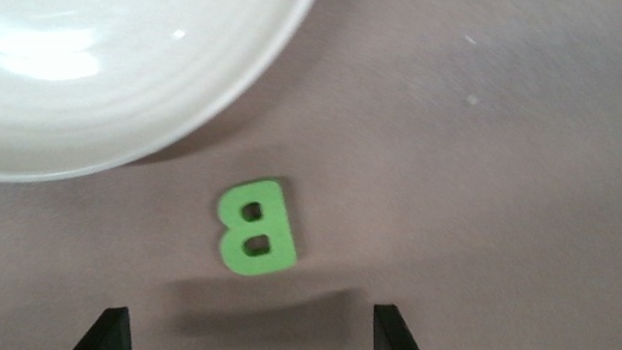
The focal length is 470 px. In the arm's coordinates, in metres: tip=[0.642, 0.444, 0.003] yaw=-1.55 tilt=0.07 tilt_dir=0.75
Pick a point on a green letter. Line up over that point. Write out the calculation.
Green letter: at (257, 242)
Where the gripper would land: (252, 314)
Offset right in the image ≈ 0.002 m
Offset up in the image ≈ 0.027 m
Image right, in the arm's axes = (cos(yaw), sin(yaw)) = (cos(-1.55), sin(-1.55)) = (0.021, -1.000)
Image up, in the arm's axes = (-sin(yaw), cos(yaw)) = (1.000, 0.021)
Move = offset right × image right + offset up × image up = 0.002 × (0.021, -1.000) + 0.027 × (1.000, 0.021) = (0.027, -0.001) m
Target = tip + move = (0.642, 0.444) + (0.027, -0.001) = (0.669, 0.443) m
Length of the move = √(0.027² + (-0.001)²) = 0.027 m
Lined up already (within 0.02 m)? 0.027 ≥ 0.02, so no
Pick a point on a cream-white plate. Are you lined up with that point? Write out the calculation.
Cream-white plate: at (91, 4)
Where the gripper would land: (252, 314)
Offset right in the image ≈ -0.053 m
Offset up in the image ≈ 0.110 m
Image right, in the arm's axes = (cos(yaw), sin(yaw)) = (cos(-1.55), sin(-1.55)) = (0.021, -1.000)
Image up, in the arm's axes = (-sin(yaw), cos(yaw)) = (1.000, 0.021)
Move = offset right × image right + offset up × image up = -0.053 × (0.021, -1.000) + 0.110 × (1.000, 0.021) = (0.109, 0.055) m
Target = tip + move = (0.642, 0.444) + (0.109, 0.055) = (0.751, 0.499) m
Length of the move = √(0.109² + 0.055²) = 0.122 m
Lined up (within 0.02 m)? 0.122 ≥ 0.02, so no
